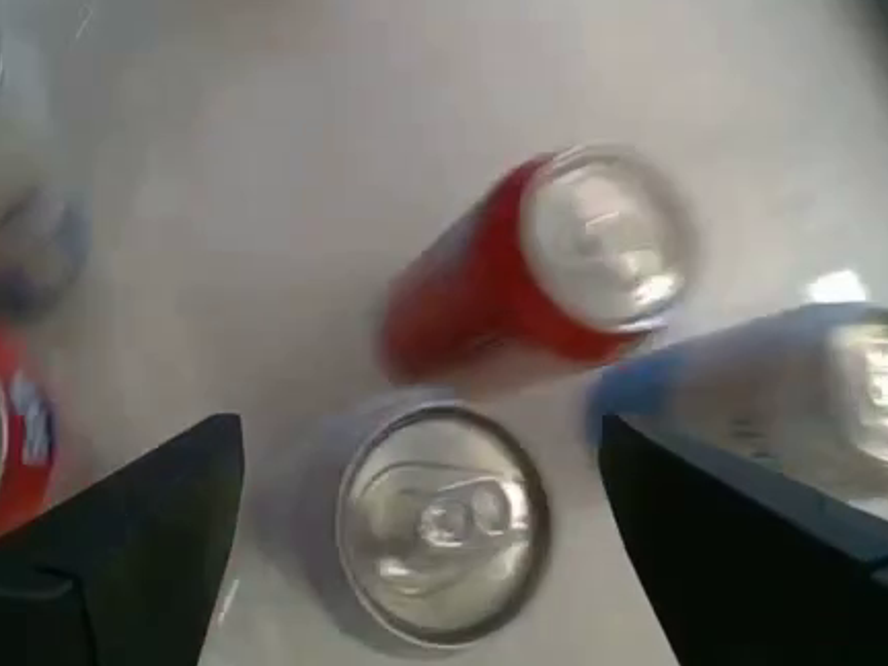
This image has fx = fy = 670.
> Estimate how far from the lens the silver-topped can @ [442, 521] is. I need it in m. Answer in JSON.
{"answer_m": 0.16}
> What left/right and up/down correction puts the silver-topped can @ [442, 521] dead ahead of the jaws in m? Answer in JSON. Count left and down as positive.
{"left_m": -0.01, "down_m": 0.04}
